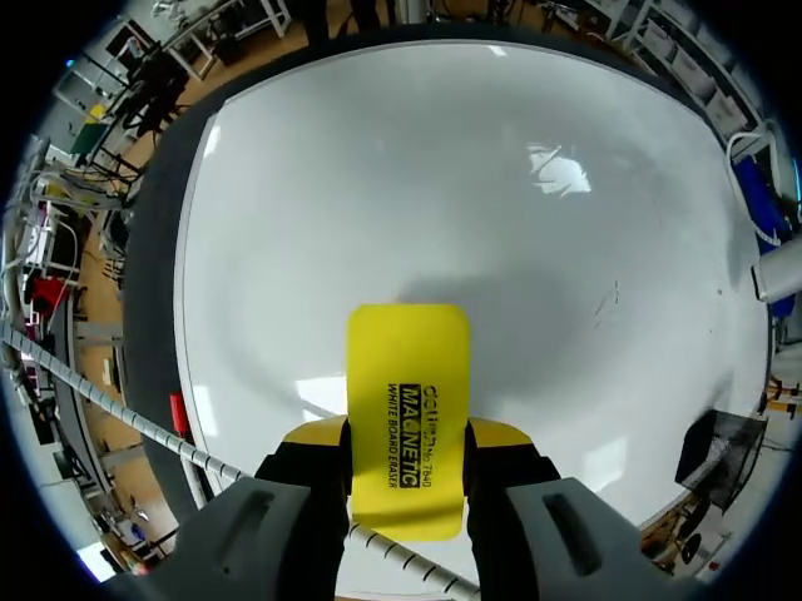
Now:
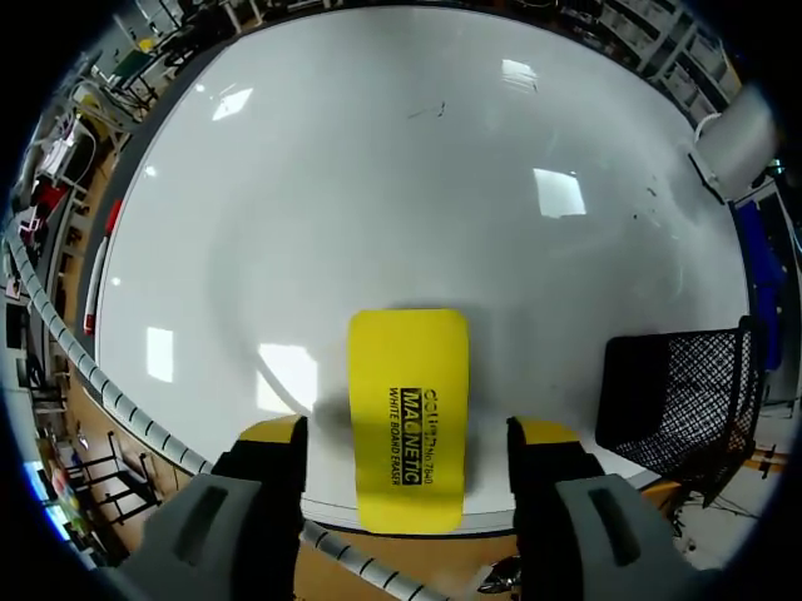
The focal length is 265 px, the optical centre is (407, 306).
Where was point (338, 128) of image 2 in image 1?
[541, 341]
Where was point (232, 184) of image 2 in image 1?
hidden
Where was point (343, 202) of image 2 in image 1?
[567, 428]
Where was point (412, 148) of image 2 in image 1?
[607, 356]
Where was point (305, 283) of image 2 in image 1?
hidden
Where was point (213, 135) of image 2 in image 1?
[323, 333]
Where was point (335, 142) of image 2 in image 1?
[544, 363]
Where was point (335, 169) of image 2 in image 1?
[554, 399]
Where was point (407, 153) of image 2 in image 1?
[604, 363]
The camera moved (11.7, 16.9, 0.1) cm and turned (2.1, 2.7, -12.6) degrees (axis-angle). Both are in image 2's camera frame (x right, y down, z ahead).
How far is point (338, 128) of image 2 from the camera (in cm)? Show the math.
Same point in image 1: (541, 341)
Lens distortion: too large to triangulate
Depth by eye ≈ 15.0 cm
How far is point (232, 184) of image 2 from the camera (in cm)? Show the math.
Same point in image 1: hidden, so can't triangulate
Depth by eye ≈ 14.6 cm
